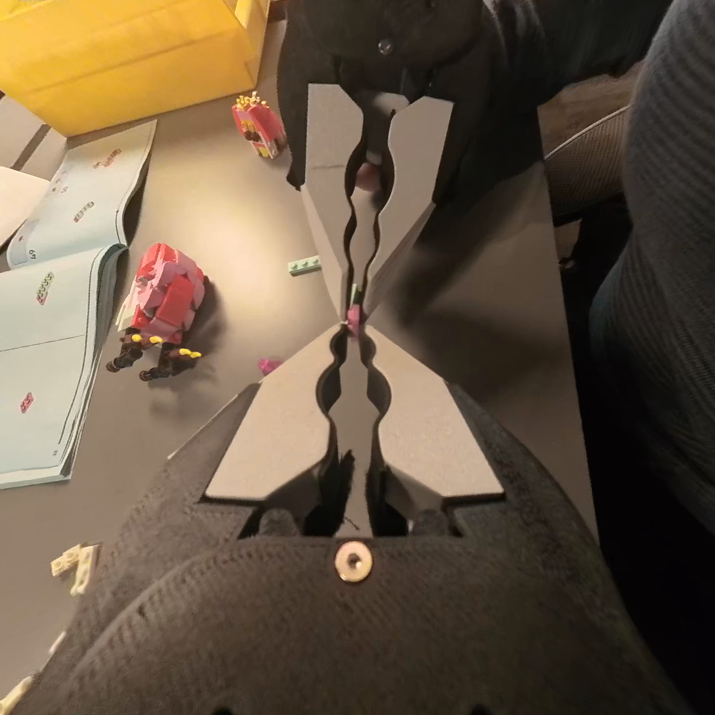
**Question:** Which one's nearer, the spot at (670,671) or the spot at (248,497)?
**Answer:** spot at (248,497)

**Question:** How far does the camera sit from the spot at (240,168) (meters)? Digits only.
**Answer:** 0.282

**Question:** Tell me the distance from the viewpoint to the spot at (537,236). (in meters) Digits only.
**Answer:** 0.191

